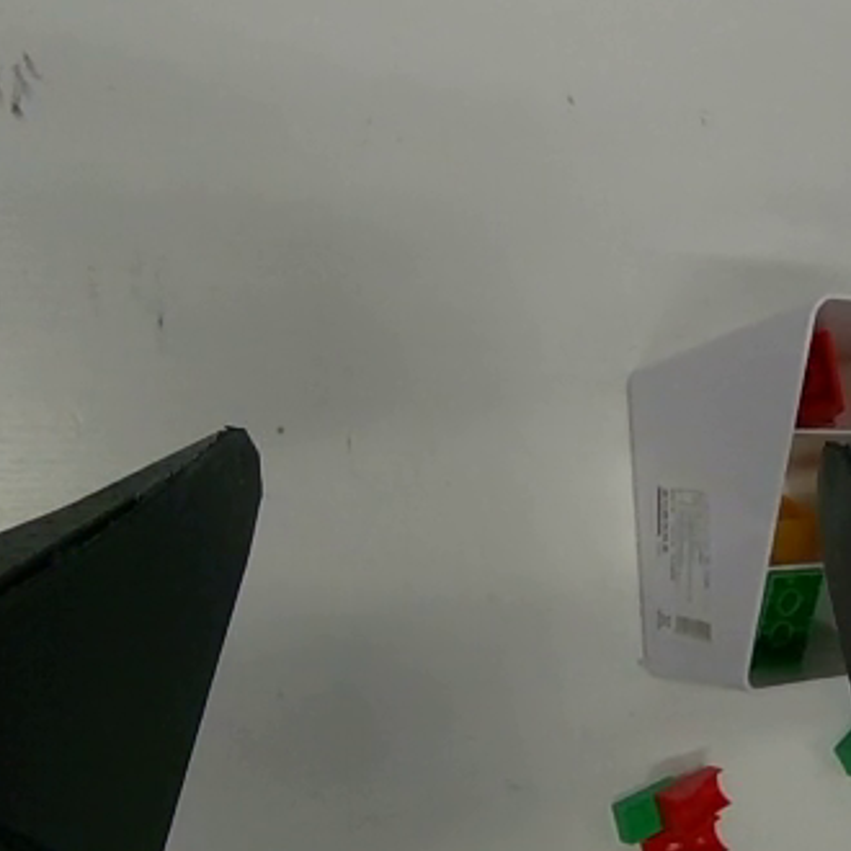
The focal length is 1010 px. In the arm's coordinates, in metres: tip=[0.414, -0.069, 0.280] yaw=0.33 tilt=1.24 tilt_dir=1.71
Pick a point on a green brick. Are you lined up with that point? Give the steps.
Green brick: pixel (787, 643)
Going straight down, the gripper lands at: (211, 570)
Offset right in the image ≈ 0.251 m
Offset up in the image ≈ -0.023 m
Image right, in the arm's axes = (cos(yaw), sin(yaw)) = (cos(0.33), sin(0.33)) = (0.946, 0.324)
Image up, in the arm's axes = (-sin(yaw), cos(yaw)) = (-0.324, 0.946)
Move = offset right × image right + offset up × image up = 0.251 × (0.946, 0.324) + (-0.023) × (-0.324, 0.946) = (0.245, 0.060) m
Target = tip + move = (0.414, -0.069) + (0.245, 0.060) = (0.659, -0.009) m
Distance to move = √(0.245² + 0.060²) = 0.252 m
Lined up (within 0.02 m)? 0.252 ≥ 0.02, so no
